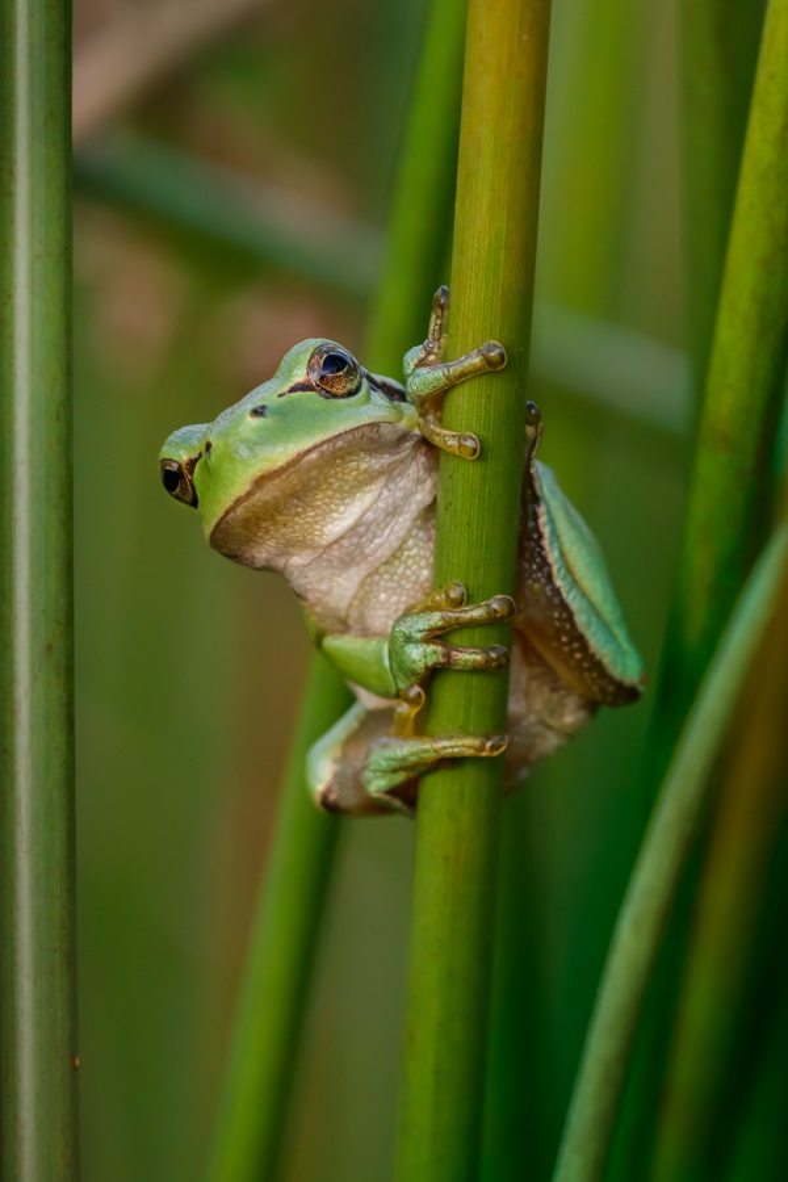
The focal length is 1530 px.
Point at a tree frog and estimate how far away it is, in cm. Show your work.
Position in the image: (377, 548)
Edge pixels: (263, 386), (550, 753)
Size in pixels = sqrt((550 - 263)^2 + (753 - 386)^2) = 466 px
Physical size: about 3.7 cm
Depth = focal length * physical size / size in pixels = 1530 * 3.7 / 466 = 12.1 cm
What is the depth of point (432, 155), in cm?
10.9
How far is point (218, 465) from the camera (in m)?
0.12
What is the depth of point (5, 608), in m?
0.09
